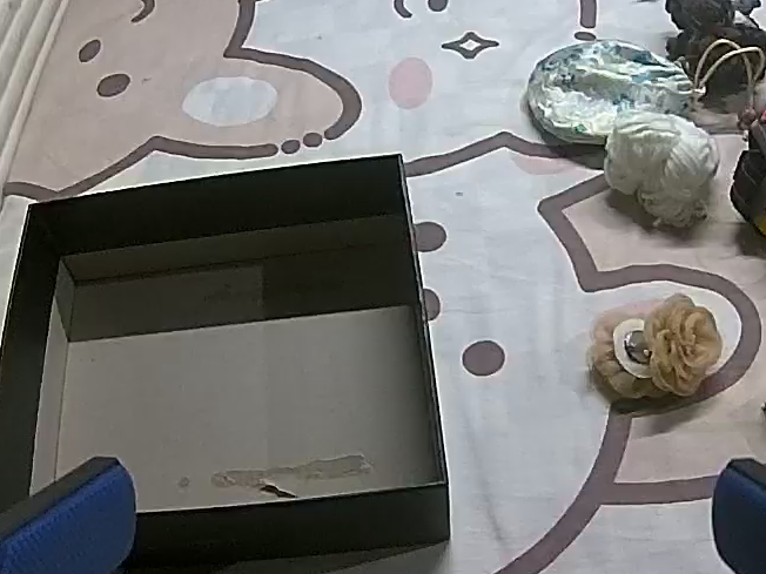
- A tally swapped the sizes of the two items. Which item, the black box at (226, 336) or the white yarn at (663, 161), did it record as the small one?
= the black box
- Cropping away the half of the image with the part of the black box at (226, 336), which half would be kept, right or left?
= right
- If the left arm grips the white yarn across its width and the right arm grips the black box at (226, 336) the same way, which arm's gripper is open narrower, left arm or right arm?
= left arm
